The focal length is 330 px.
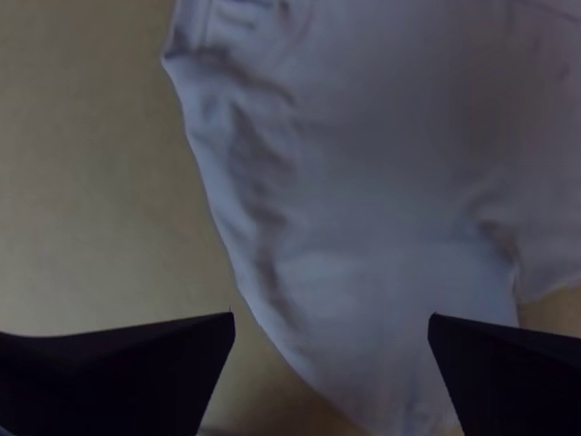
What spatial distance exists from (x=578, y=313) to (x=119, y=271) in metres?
0.395

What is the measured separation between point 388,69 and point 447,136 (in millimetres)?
64

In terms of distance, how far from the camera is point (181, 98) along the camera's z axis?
20.1cm

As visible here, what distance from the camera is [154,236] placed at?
197 mm

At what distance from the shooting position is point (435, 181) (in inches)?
8.34

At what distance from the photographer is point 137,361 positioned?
0.186 feet

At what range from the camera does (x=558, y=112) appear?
22.5 centimetres

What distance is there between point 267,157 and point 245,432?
0.613ft

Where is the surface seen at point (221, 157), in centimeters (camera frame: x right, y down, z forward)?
(-4.3, -3.7, 20.0)

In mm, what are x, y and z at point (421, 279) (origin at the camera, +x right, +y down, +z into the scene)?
(87, 42, 209)

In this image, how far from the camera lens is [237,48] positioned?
0.668 ft

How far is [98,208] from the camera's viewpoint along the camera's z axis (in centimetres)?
19.5

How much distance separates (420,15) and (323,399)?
300 mm

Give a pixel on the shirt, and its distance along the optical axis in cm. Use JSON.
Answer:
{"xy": [392, 165], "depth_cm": 20.9}

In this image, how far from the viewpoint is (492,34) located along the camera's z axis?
0.725 feet
